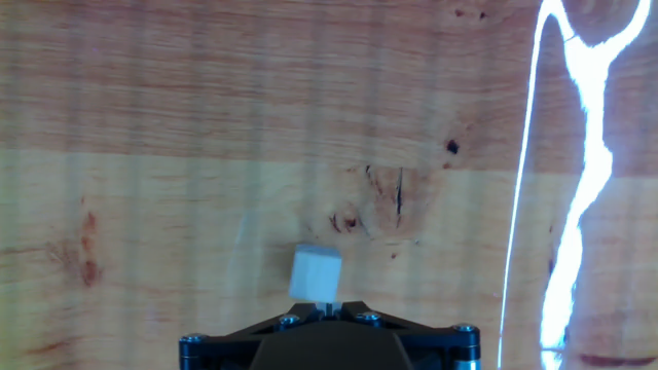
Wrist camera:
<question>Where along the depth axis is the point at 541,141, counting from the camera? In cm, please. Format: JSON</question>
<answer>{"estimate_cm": 33.6}</answer>
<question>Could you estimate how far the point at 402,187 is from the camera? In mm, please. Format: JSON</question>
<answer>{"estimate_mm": 332}</answer>
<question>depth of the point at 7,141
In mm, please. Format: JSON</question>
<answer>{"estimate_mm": 310}</answer>
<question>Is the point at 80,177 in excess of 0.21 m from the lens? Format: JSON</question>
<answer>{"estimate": true}</answer>
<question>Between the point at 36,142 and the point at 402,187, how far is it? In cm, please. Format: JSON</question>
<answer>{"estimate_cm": 25.1}</answer>
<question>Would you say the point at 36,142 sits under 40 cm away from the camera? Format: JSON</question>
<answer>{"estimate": true}</answer>
